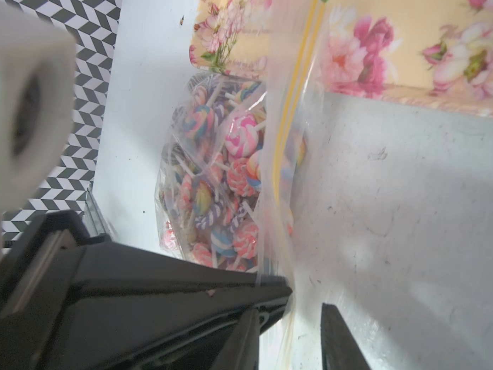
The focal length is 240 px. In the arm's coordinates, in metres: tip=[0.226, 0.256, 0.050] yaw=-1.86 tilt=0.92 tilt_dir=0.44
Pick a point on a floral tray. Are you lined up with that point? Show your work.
Floral tray: pixel (465, 38)
Spot straight below the gripper: (332, 298)
Error right in the image ≈ 0.067 m
Error up in the image ≈ 0.102 m
Image right, in the arm's axes = (cos(yaw), sin(yaw)) = (cos(-1.86), sin(-1.86)) = (-0.285, -0.958)
Image up, in the arm's axes = (-sin(yaw), cos(yaw)) = (0.958, -0.285)
Move = error right × image right + error up × image up = 0.067 × (-0.285, -0.958) + 0.102 × (0.958, -0.285) = (0.079, -0.093) m
Goal = tip + move = (0.226, 0.256) + (0.079, -0.093) = (0.305, 0.163) m
Length of the move = √(0.079² + (-0.093)²) = 0.122 m
Lined up (within 0.02 m)? 0.122 ≥ 0.02, so no
